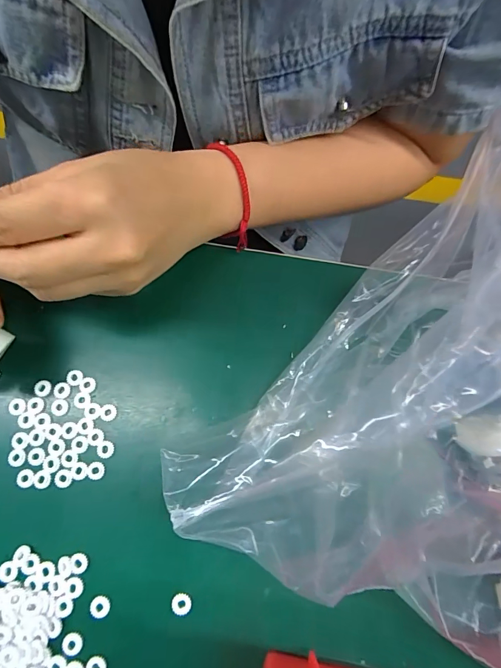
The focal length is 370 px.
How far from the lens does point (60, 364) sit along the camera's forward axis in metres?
0.25

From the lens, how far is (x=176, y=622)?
0.20 metres

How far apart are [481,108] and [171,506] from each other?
0.30 meters

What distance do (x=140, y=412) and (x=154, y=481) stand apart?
4.5cm

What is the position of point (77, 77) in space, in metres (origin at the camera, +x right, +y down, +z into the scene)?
(-0.098, -0.143, 0.209)

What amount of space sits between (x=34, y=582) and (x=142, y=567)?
0.201 ft

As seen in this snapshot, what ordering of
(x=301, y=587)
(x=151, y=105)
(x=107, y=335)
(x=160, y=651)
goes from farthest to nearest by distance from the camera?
(x=107, y=335)
(x=151, y=105)
(x=160, y=651)
(x=301, y=587)

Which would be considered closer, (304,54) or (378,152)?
(304,54)

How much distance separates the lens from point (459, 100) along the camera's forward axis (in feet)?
0.79

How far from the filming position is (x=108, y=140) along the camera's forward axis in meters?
0.26

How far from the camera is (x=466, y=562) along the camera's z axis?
0.21 metres

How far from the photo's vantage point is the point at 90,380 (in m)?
0.24

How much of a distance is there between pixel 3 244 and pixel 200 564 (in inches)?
7.81

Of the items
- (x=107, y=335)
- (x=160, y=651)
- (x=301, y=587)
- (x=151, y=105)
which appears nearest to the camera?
(x=301, y=587)

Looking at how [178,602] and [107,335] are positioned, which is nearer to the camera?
[178,602]

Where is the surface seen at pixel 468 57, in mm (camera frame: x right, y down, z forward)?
(125, -158, 219)

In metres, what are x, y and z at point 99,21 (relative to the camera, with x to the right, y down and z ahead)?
(-0.071, -0.146, 0.177)

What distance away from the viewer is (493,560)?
20.9cm

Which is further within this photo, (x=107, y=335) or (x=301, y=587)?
(x=107, y=335)

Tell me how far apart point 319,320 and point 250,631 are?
7.40 inches

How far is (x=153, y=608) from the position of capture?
7.95 inches

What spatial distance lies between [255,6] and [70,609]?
339mm

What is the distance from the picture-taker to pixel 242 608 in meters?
0.20
